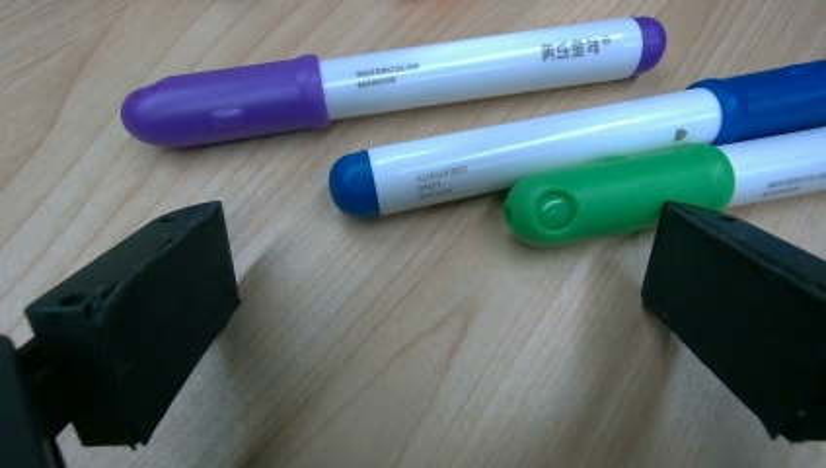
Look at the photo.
If I drag the blue marker at column 419, row 172 straight away from the green marker at column 595, row 199, which way does it move in the image, left or right?

left

If a laser pointer's dot moved from the green marker at column 595, row 199 to the purple marker at column 238, row 102 on a screen displaying this picture, would it travel right or left?

left

Should I advise someone starting from the purple marker at column 238, row 102 to search to the right in the image for the blue marker at column 419, row 172?

yes

